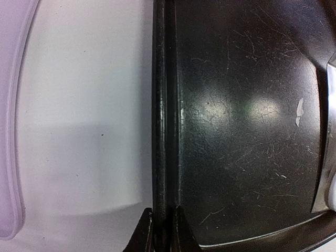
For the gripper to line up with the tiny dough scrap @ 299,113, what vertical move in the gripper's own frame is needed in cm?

Up: 4.7 centimetres

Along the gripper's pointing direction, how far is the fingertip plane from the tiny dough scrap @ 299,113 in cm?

Around 4.2 centimetres

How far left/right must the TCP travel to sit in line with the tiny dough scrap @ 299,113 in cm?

Right: 10.6 centimetres

